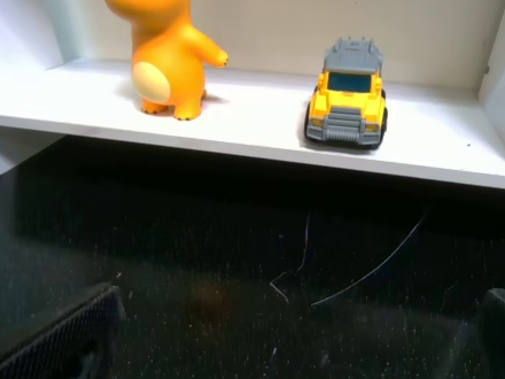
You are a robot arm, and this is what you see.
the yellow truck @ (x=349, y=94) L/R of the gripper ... right
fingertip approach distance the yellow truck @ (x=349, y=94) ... 20.6 cm
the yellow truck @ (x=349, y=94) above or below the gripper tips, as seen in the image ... above
